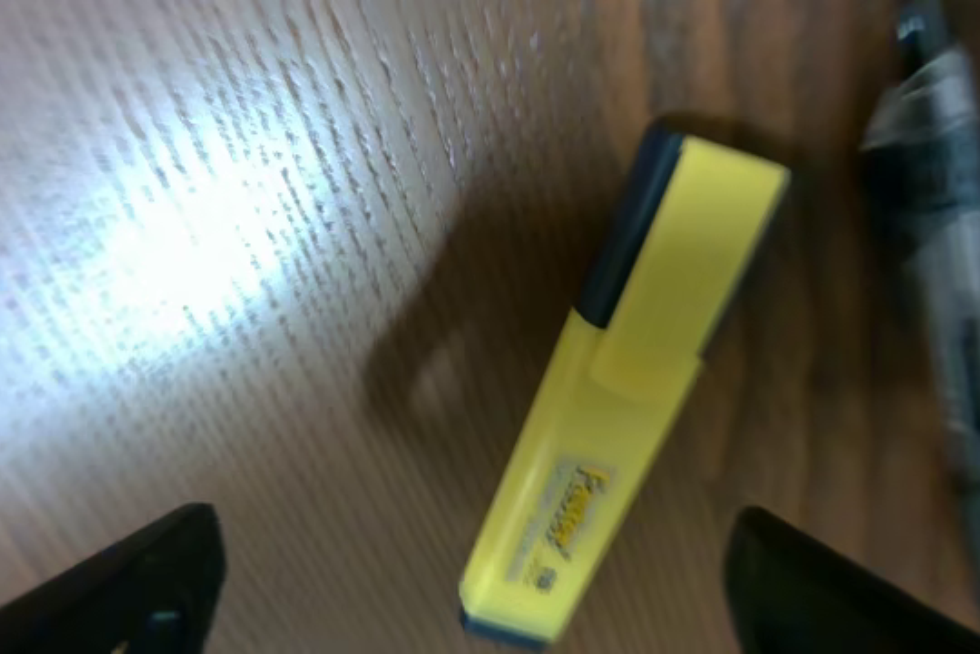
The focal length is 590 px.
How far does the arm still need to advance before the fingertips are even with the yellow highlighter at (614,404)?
The yellow highlighter at (614,404): 1.7cm.
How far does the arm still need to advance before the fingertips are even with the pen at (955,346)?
The pen at (955,346): 1.8cm.
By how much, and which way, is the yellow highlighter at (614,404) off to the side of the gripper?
About 2.7cm right, I think.
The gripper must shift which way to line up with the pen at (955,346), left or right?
Pretty sure it's right.
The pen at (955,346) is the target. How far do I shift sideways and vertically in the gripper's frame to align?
The gripper should go 8.4cm right and 2.6cm up.
